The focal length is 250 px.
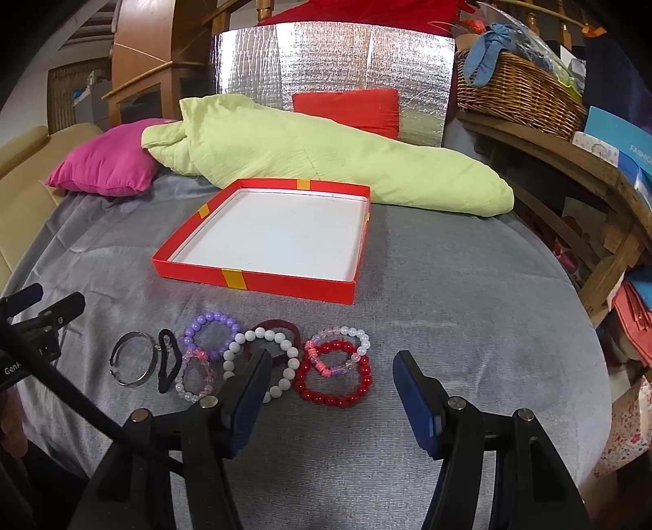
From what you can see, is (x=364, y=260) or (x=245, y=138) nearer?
(x=364, y=260)

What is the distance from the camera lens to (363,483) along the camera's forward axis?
13.6 centimetres

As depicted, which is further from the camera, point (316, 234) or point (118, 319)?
point (316, 234)

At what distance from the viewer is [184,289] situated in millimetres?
266

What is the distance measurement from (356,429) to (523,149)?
0.737 metres

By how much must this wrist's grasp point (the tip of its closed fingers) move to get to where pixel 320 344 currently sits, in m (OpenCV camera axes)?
(-0.010, 0.015, 0.091)

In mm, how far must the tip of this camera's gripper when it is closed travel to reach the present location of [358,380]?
81

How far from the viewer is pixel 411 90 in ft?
2.372

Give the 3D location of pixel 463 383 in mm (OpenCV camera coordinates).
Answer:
(119, 86, 190)

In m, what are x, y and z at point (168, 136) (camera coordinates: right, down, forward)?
(-0.383, -0.356, 0.418)

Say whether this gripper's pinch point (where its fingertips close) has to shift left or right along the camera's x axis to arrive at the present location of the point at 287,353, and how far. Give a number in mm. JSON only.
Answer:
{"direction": "left", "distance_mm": 36}

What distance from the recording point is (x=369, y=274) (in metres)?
0.295

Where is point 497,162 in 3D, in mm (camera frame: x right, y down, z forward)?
(735, -551, 821)

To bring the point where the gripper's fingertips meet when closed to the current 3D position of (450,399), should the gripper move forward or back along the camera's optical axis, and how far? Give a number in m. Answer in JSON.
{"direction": "back", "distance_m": 0.055}

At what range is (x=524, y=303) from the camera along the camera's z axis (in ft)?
0.883

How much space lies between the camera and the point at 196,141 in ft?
1.326

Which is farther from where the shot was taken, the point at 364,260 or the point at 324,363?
the point at 364,260

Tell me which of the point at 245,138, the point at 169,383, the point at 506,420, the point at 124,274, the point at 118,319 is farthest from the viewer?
the point at 245,138

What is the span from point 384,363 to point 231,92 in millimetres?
1174

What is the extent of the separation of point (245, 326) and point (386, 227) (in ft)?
0.871

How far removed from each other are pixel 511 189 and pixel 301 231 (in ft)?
1.433

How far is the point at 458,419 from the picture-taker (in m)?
0.064

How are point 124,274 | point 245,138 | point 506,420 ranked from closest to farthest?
point 506,420
point 124,274
point 245,138

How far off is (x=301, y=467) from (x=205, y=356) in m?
0.121

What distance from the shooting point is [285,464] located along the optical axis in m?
0.145

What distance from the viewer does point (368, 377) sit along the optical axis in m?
0.192

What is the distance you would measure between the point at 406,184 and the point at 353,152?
11.9 centimetres
